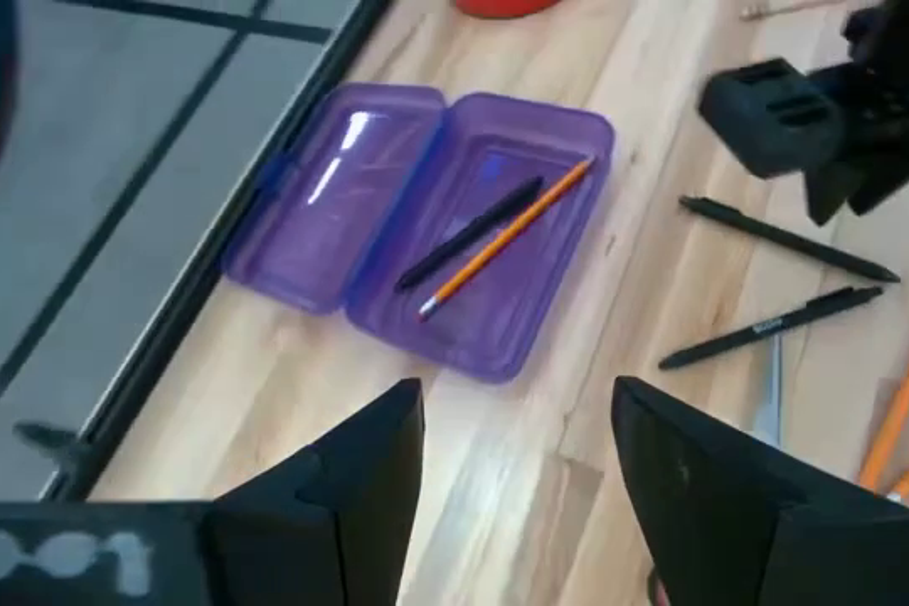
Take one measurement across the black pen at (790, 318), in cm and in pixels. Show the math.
True span ≈ 14.3 cm
Edges: (661, 363), (877, 288)
Span in pixels = √((877 - 661)² + (363 - 288)²) = 229 px
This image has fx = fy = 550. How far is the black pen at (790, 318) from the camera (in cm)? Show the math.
Depth = focal length · true span / span in pixels = 550 · 14.3 / 229 = 34.3 cm
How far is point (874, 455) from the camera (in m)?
0.309
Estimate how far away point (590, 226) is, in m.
0.411
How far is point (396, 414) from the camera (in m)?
0.087
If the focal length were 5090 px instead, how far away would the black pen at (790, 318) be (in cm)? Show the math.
Depth = focal length · true span / span in pixels = 5090 · 14.3 / 229 = 317.8 cm
